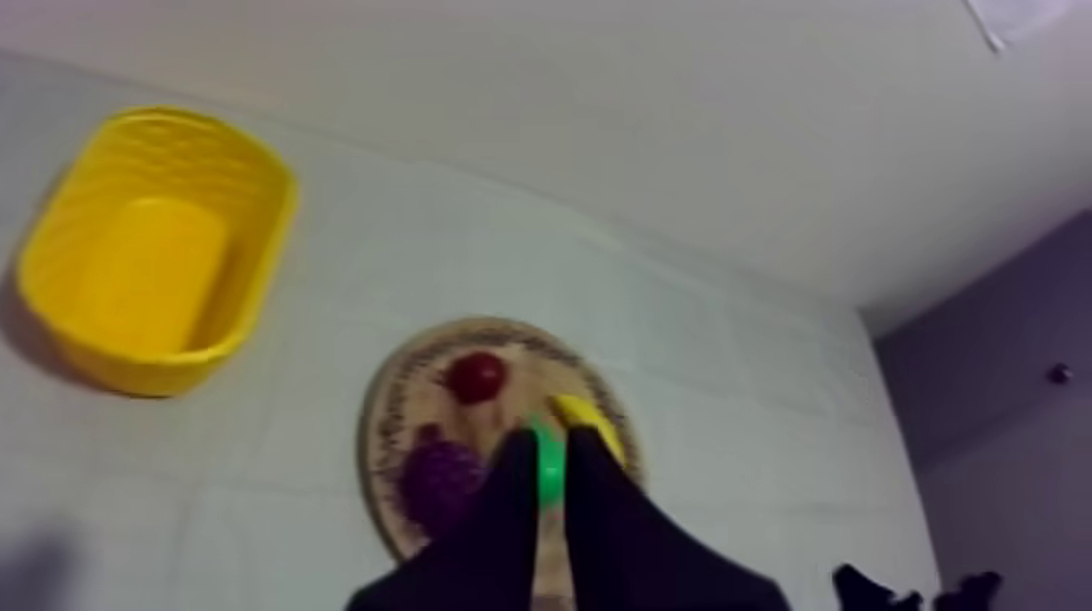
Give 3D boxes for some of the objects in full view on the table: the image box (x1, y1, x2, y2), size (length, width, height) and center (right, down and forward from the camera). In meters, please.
yellow plastic basket: [18, 107, 296, 396]; [0.238, 0.194, 0.117]; [-0.322, -0.040, 0.450] m

